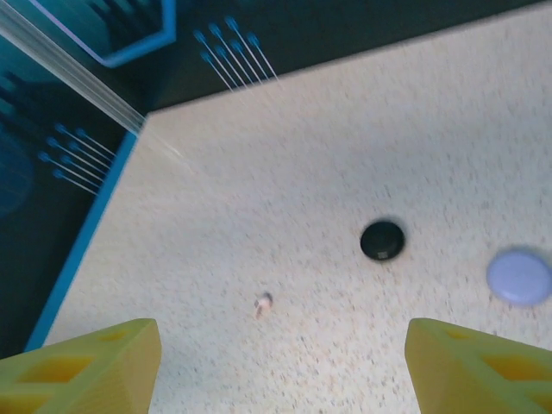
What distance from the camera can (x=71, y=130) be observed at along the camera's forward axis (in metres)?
0.751

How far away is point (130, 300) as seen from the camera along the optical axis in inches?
21.98

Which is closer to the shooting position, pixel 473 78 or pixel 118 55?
pixel 473 78

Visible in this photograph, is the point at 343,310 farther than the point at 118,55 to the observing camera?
No

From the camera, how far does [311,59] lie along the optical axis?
0.585 meters

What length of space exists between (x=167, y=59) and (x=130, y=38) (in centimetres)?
7.4

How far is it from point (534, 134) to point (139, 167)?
0.696 m

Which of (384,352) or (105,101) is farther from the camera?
(105,101)

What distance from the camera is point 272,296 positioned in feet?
1.405

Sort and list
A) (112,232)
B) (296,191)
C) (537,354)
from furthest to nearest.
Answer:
(112,232) → (296,191) → (537,354)

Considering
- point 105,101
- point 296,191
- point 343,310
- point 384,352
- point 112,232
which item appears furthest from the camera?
point 105,101

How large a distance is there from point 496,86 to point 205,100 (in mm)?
541

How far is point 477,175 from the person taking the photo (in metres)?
0.369

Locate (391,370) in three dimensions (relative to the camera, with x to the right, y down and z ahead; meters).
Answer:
(0.110, 0.155, 0.325)

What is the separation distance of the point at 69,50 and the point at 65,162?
237mm

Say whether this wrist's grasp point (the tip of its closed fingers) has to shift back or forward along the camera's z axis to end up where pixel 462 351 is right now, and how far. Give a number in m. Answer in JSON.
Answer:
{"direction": "back", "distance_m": 0.023}

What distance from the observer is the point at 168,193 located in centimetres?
64.1

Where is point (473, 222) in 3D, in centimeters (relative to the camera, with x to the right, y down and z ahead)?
(20.4, 1.3, 34.9)

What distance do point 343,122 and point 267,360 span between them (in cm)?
34.2

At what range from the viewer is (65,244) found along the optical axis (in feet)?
2.419

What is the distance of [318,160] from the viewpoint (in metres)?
0.493

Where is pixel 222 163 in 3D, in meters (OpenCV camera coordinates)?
(-0.096, -0.084, 0.601)

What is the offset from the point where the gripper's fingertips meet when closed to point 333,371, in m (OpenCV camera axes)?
(0.057, 0.133, 0.258)

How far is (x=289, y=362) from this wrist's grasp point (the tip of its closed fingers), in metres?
0.317

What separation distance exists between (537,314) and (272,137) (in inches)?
16.51

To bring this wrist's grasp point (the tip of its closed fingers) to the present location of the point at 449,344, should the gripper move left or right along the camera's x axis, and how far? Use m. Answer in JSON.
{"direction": "right", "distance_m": 0.036}

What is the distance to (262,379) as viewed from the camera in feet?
1.262
